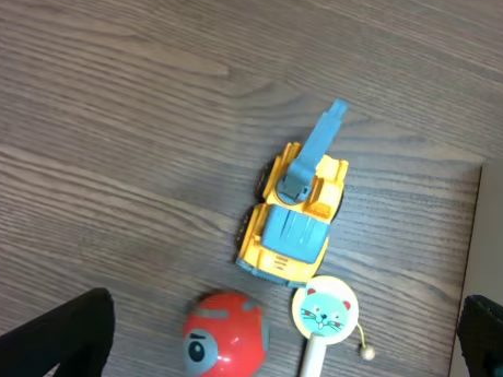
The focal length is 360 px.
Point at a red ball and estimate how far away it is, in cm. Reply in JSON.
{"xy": [225, 329], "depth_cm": 22.0}
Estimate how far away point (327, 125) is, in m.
0.227
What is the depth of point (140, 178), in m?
0.282
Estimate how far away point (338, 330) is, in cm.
26.5
